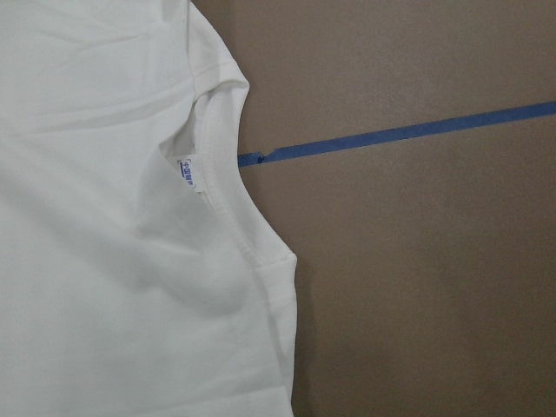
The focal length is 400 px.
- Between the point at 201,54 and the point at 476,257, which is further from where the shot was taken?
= point at 201,54
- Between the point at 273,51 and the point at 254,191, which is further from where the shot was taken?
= point at 273,51
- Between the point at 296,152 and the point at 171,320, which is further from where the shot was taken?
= point at 296,152
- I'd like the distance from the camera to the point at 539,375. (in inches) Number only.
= 8.3
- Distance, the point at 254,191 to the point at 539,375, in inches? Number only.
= 7.7
